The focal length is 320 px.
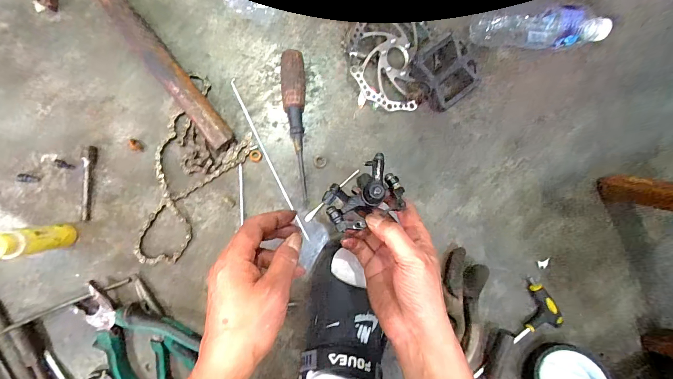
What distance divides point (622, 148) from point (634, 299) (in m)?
0.259

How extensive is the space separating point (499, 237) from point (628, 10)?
0.422 meters

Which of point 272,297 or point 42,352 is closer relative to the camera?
point 272,297

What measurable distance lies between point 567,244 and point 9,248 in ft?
2.420

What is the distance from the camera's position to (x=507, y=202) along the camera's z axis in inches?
20.11

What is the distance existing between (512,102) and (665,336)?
751mm

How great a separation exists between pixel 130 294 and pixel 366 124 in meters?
0.397

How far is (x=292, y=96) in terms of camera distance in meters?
0.422

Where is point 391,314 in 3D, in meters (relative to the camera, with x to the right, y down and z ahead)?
(0.053, 0.122, 0.309)

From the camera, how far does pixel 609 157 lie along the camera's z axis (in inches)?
20.57

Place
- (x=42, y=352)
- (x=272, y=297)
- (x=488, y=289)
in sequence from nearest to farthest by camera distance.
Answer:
(x=272, y=297) → (x=42, y=352) → (x=488, y=289)

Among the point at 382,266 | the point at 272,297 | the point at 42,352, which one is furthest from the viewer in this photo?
the point at 42,352

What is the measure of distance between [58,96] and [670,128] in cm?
100.6

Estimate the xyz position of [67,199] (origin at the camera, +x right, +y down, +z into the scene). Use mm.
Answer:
(-343, 13, 403)

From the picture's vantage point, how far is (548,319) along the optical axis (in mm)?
506

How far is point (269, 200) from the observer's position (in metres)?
0.447

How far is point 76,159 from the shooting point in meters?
0.405

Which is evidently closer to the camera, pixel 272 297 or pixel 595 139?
pixel 272 297

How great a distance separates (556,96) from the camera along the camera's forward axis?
522 millimetres

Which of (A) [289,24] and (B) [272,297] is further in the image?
(A) [289,24]

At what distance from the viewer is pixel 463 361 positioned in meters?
0.285

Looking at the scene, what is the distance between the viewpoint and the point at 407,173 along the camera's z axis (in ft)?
1.564

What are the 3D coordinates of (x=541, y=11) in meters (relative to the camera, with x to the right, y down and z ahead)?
(0.327, -0.284, 0.503)
